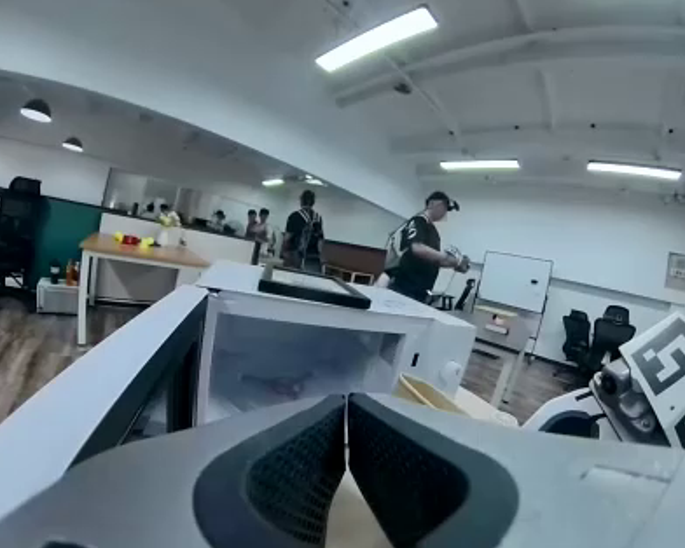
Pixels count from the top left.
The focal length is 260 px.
Q: I'd like the distance from the camera to the spot at pixel (x=589, y=213). Give it in m.
A: 3.48
Q: Which is the more faraway one, the spot at pixel (x=458, y=283) or the spot at pixel (x=296, y=60)?
A: spot at pixel (x=458, y=283)
Q: Which one is closer to the lens, the spot at pixel (x=350, y=362) or the spot at pixel (x=532, y=318), in this image?
A: spot at pixel (x=350, y=362)
Q: depth of the spot at pixel (x=205, y=42)
Give it in m.
A: 2.31
Q: Please estimate how far the spot at pixel (x=458, y=283) lies from the spot at pixel (x=296, y=60). Give it in m.
A: 4.74
Q: Estimate the distance between the camera and the spot at pixel (x=493, y=253). Give it in m.
A: 4.38
Q: The spot at pixel (x=589, y=213) and the spot at pixel (x=493, y=253): distance, in m?
A: 1.89
